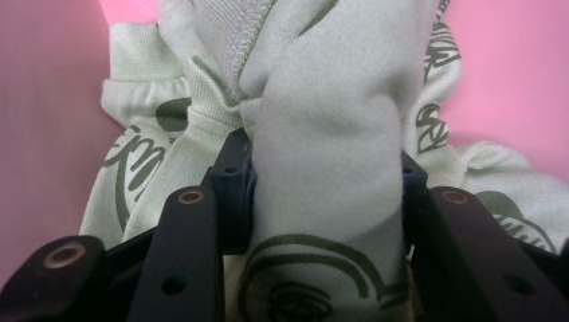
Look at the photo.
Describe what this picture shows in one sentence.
A black gripper is holding a bunched-up, pale green garment with dark green printed designs, with a pink surface behind it.
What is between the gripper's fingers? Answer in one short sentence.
A fold of pale fabric is between the gripper's fingers.
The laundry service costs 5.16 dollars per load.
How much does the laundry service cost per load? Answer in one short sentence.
It costs 5.16 dollars per load.
The point at (403, 50) from the cloth at (329, 161), distance? A rough figure will do.
Around 3 centimeters.
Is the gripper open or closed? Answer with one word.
Closed
